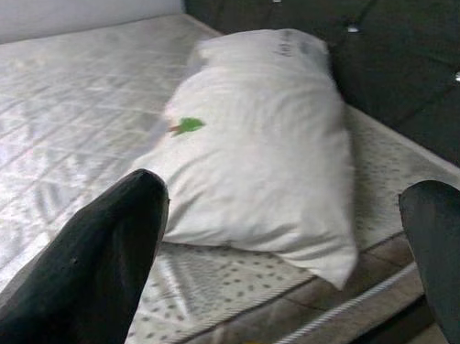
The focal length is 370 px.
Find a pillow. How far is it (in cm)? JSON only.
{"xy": [251, 158], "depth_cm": 49.3}
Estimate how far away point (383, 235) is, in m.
0.54
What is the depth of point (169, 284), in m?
0.48
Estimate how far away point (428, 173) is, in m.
0.64
